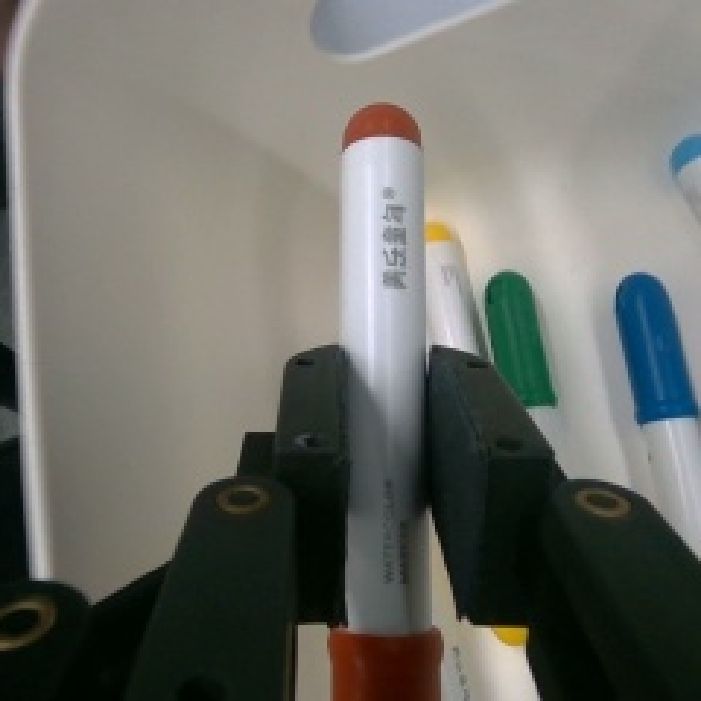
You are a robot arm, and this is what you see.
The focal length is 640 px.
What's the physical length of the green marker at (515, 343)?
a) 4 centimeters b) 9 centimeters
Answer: a
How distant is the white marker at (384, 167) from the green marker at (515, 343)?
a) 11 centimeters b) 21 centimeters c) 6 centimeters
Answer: a
